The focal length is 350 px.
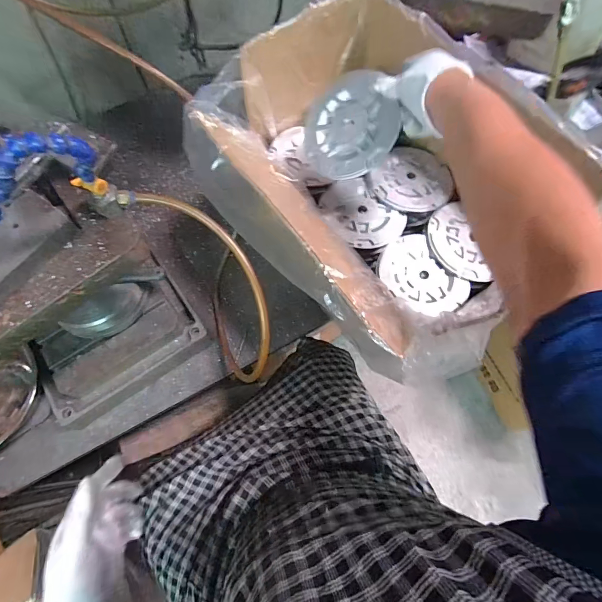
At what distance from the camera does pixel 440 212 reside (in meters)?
0.579

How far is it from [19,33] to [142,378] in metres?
0.844

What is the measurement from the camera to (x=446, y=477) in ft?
3.951

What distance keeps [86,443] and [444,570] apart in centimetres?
63.4

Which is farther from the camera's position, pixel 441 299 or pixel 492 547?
pixel 441 299

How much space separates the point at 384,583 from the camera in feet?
0.725

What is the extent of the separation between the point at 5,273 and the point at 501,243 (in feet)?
1.624

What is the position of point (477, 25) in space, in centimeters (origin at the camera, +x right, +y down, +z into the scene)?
(28.1, -43.9, 62.4)

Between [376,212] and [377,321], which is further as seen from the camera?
[376,212]

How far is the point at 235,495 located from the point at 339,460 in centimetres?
16.5

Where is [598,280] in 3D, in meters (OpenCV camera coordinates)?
(0.211, -0.012, 0.267)

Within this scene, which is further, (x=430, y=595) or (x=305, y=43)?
(x=305, y=43)

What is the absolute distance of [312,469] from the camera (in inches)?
19.99

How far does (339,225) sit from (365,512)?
15.73 inches

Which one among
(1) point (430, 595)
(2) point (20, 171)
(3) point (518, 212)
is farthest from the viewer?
(2) point (20, 171)

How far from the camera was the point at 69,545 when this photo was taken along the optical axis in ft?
0.996

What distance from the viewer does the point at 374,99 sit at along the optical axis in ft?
1.604

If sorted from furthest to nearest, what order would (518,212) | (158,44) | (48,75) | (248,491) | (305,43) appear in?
(158,44) > (48,75) > (305,43) > (248,491) > (518,212)

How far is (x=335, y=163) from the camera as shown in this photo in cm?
51.4

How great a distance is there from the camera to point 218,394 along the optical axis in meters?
1.018

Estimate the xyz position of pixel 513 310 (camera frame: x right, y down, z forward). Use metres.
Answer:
(0.180, 0.010, 0.311)

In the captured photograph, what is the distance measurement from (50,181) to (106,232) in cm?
11.1

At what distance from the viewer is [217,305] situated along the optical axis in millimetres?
712
